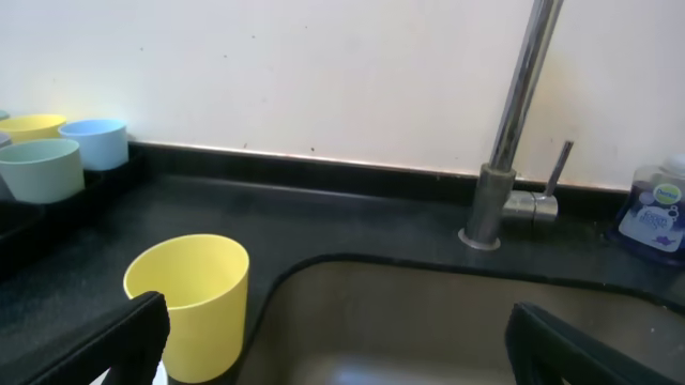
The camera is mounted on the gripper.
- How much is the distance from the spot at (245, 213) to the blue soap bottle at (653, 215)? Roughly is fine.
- 49 cm
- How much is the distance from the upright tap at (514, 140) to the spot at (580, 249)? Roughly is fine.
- 17 cm
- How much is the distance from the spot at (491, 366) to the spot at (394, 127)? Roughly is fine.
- 31 cm
